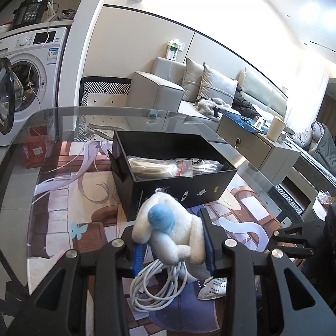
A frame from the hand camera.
- the black cardboard box at [176, 178] depth value: 7 inches
- point [230, 156] depth value: 19 inches
- point [73, 143] depth value: 12 inches
- point [170, 39] depth value: 50 inches
- point [86, 66] depth value: 45 inches
- point [129, 71] depth value: 54 inches
